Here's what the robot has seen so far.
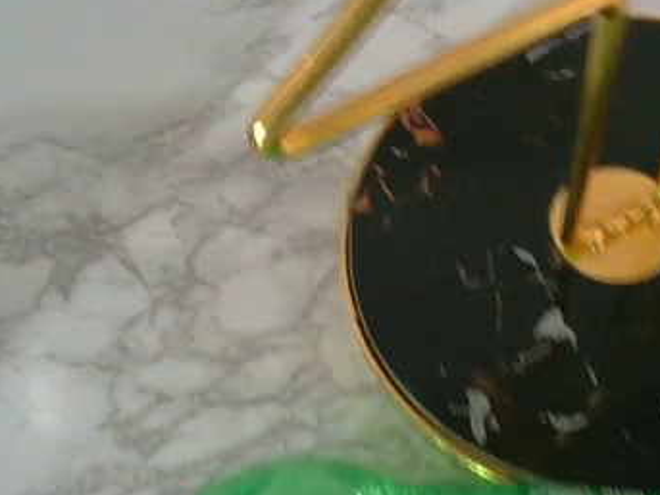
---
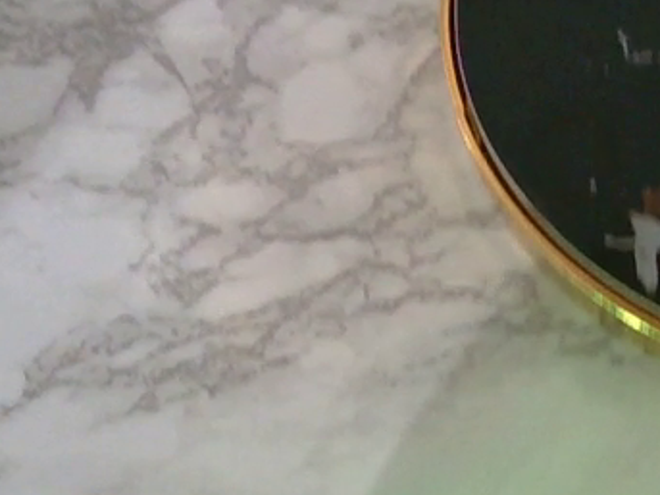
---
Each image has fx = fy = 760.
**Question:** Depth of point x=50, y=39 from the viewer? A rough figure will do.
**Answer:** Looks like 21 centimeters.

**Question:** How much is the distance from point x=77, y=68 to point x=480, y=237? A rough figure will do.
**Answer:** The distance is about 12 centimeters.

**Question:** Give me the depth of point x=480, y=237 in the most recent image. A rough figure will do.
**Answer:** About 16 centimeters from the camera.

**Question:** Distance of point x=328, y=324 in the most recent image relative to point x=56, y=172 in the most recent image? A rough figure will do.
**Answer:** Just about 9 centimeters.

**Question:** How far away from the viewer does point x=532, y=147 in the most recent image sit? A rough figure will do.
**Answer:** Depth: 14 centimeters.

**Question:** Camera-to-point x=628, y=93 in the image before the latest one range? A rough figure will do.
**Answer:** Close to 22 centimeters.

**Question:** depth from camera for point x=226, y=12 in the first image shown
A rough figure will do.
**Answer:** The camera is 30 centimeters from point x=226, y=12 in the first image shown.

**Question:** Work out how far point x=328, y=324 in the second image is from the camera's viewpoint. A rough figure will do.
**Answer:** I'd say 16 centimeters.

